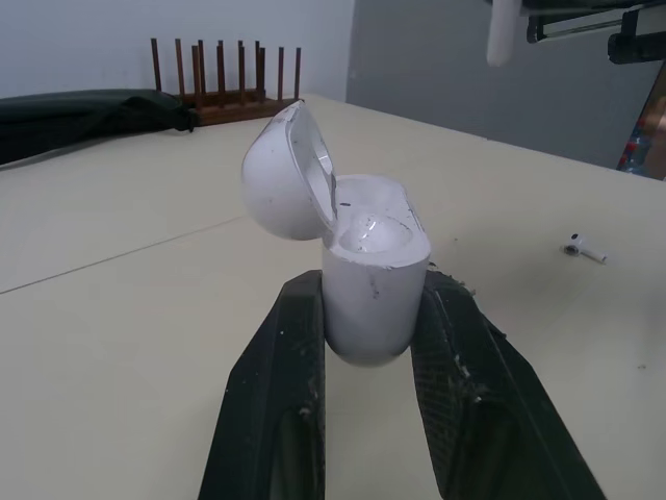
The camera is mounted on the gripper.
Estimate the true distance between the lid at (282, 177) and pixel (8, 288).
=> They're about 23.6 cm apart.
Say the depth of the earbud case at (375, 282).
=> Roughly 7.3 cm from the viewpoint.
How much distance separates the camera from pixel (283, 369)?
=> It's roughly 6.3 cm from the lens.
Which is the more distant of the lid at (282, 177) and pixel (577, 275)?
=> Pixel (577, 275), I'd say.
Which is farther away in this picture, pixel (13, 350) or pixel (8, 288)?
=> pixel (8, 288)
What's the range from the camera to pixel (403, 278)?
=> Roughly 7.3 cm.
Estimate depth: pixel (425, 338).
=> Roughly 7.7 cm.
